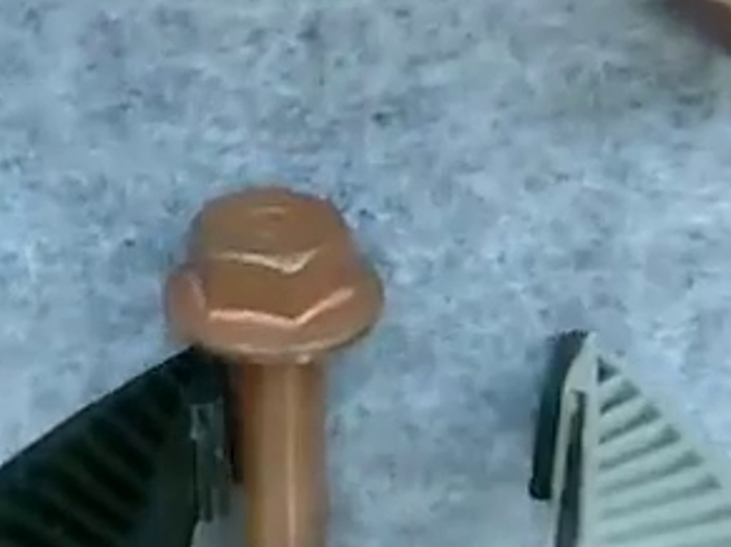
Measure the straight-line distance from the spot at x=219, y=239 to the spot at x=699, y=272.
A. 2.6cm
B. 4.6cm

B.

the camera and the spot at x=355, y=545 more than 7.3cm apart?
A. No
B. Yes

B.

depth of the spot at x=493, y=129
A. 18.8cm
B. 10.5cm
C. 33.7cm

B.

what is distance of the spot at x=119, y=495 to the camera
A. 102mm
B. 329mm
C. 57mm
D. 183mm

A.

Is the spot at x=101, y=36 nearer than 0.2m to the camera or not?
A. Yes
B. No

A.

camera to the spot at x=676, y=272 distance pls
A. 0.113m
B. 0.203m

A.

